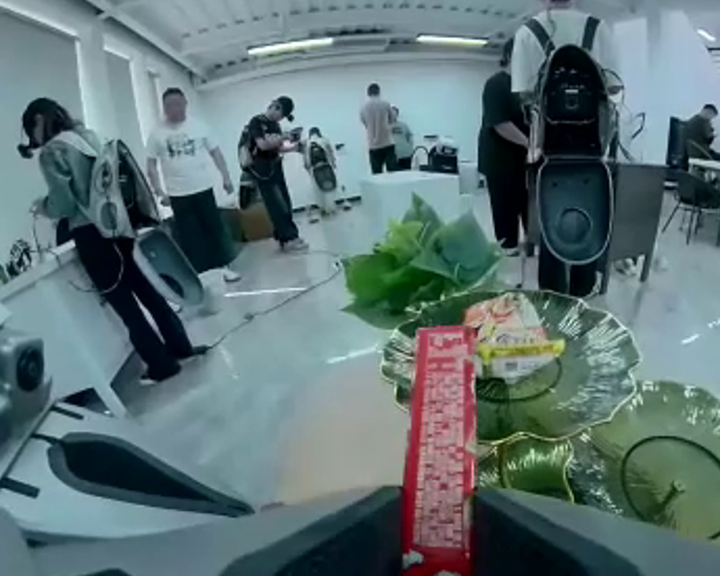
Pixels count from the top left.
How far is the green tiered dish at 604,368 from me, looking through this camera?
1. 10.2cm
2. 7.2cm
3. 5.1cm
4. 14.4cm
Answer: 4
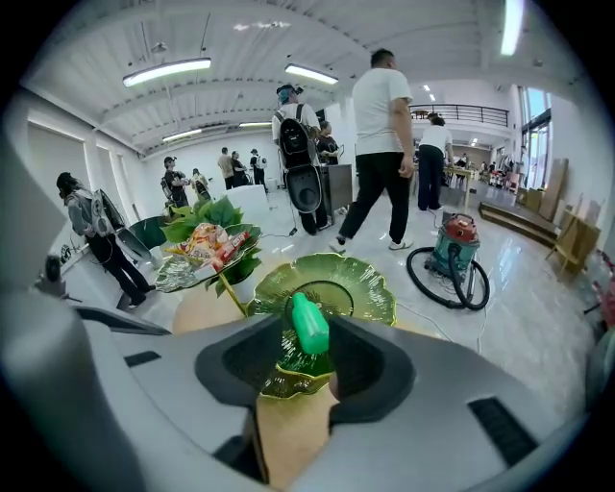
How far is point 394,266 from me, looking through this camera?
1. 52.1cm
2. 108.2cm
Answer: 2
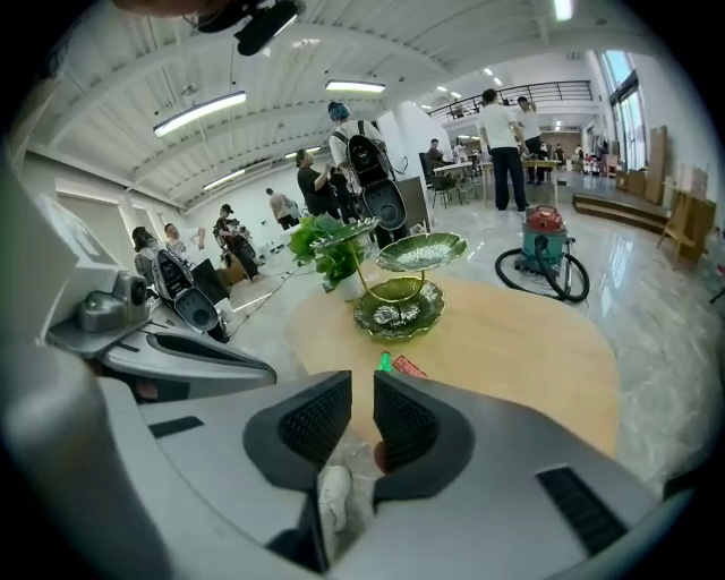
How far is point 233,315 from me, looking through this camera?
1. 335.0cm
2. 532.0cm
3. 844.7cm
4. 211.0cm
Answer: 4
